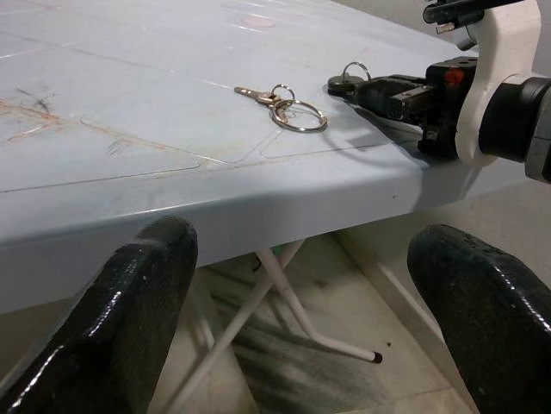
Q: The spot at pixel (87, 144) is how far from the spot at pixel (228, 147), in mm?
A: 79
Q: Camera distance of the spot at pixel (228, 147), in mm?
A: 215
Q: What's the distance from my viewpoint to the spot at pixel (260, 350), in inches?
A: 34.9
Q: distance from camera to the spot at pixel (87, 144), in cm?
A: 19.3
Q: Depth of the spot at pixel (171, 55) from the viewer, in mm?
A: 335
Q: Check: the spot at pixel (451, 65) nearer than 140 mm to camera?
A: No
